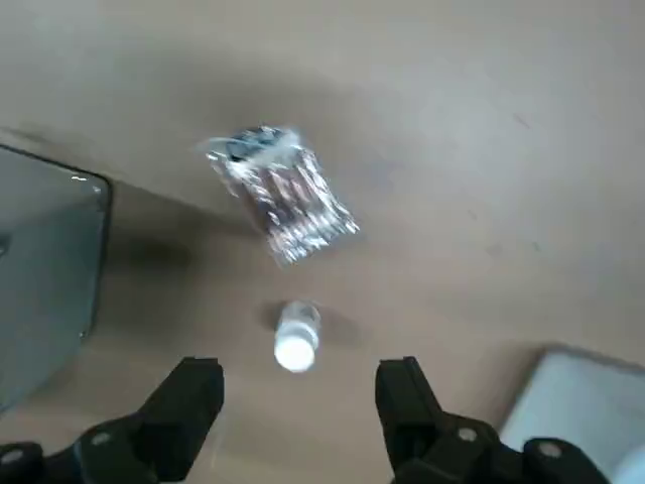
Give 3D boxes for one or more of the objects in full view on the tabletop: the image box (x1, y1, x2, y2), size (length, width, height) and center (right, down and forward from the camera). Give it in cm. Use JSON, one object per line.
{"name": "small white bottle", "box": [274, 300, 320, 373], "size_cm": [3.4, 3.0, 6.3], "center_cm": [-2.1, 7.4, 32.5]}

